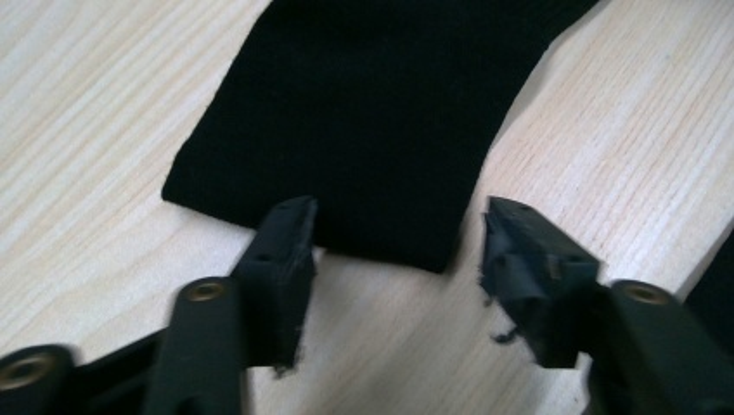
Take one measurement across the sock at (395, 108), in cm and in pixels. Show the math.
Actual size ≈ 9.0 cm
Opposite edges: (253, 29), (483, 157)
Size in the image = sqrt((483 - 253)^2 + (157 - 29)^2) = 263 px
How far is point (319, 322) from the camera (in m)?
0.108
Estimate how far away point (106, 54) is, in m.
0.144
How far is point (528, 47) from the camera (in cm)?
13.1
